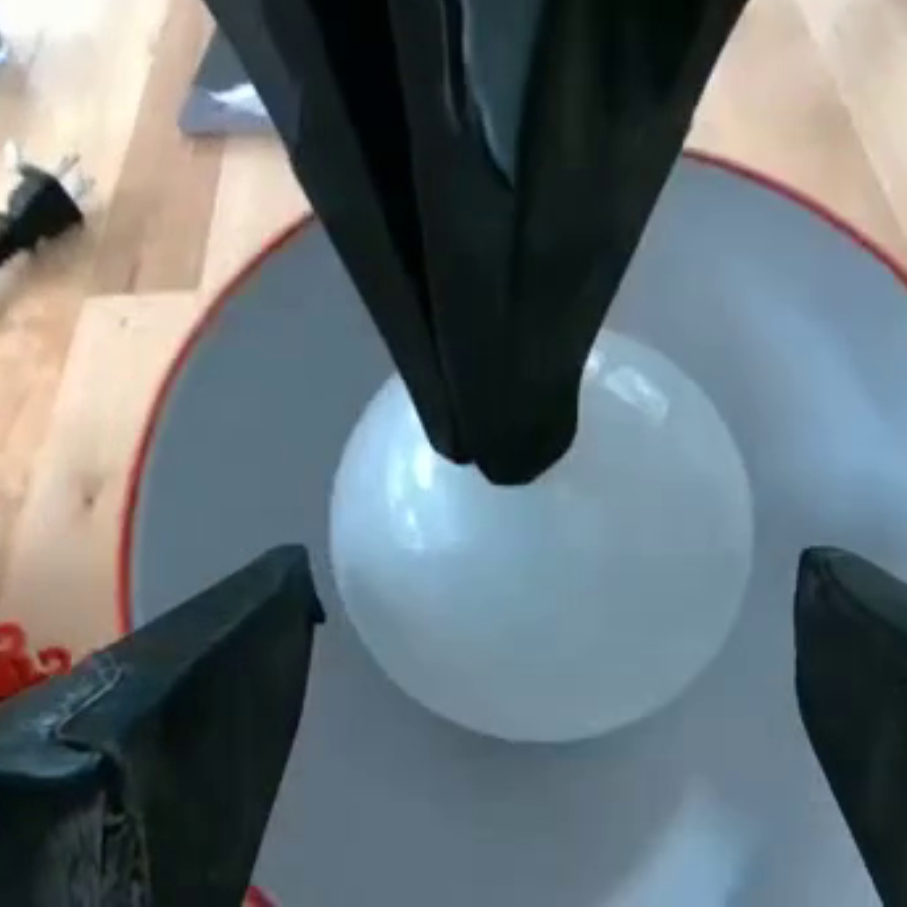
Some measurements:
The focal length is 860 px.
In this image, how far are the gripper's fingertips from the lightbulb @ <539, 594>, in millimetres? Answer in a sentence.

The straight-line distance between the gripper tips and the lightbulb @ <539, 594> is 6 millimetres.

